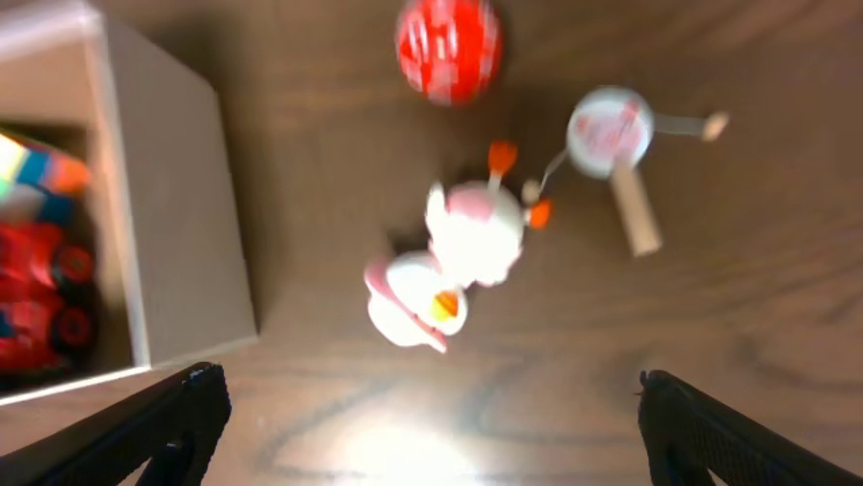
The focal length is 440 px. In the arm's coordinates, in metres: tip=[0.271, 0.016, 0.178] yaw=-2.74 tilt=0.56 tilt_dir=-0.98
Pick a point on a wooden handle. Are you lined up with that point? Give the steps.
Wooden handle: pixel (635, 209)
Where the gripper would land: (463, 331)
Gap right in the picture ≈ 0.103 m
Gap up in the picture ≈ 0.075 m
Picture right, in the arm's axes = (cos(yaw), sin(yaw)) = (cos(-2.74), sin(-2.74)) = (-0.920, -0.391)
Picture up, in the arm's axes = (-sin(yaw), cos(yaw)) = (0.391, -0.920)
Move = gap right × picture right + gap up × picture up = 0.103 × (-0.920, -0.391) + 0.075 × (0.391, -0.920) = (-0.065, -0.109) m
Goal = tip + move = (0.271, 0.016) + (-0.065, -0.109) = (0.206, -0.093) m
Length of the move = √((-0.065)² + (-0.109)²) = 0.127 m
Lined up (within 0.02 m)? 0.127 ≥ 0.02, so no
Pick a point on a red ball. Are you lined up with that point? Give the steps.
Red ball: pixel (449, 49)
Where the gripper would land: (463, 331)
Gap right in the picture ≈ -0.005 m
Gap up in the picture ≈ 0.153 m
Picture right, in the arm's axes = (cos(yaw), sin(yaw)) = (cos(-2.74), sin(-2.74)) = (-0.920, -0.391)
Picture up, in the arm's axes = (-sin(yaw), cos(yaw)) = (0.391, -0.920)
Move = gap right × picture right + gap up × picture up = -0.005 × (-0.920, -0.391) + 0.153 × (0.391, -0.920) = (0.064, -0.139) m
Goal = tip + move = (0.271, 0.016) + (0.064, -0.139) = (0.335, -0.123) m
Length of the move = √(0.064² + (-0.139)²) = 0.153 m
Lined up (within 0.02 m)? 0.153 ≥ 0.02, so no
